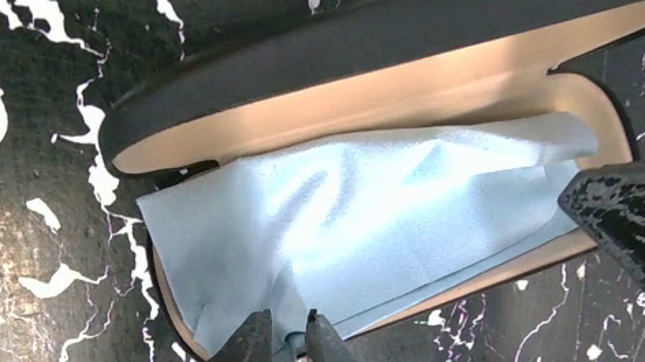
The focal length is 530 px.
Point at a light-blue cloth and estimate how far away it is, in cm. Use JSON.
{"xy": [351, 227], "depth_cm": 15.5}
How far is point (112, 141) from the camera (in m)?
0.104
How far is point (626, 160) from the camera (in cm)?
17.6
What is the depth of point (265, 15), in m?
0.158
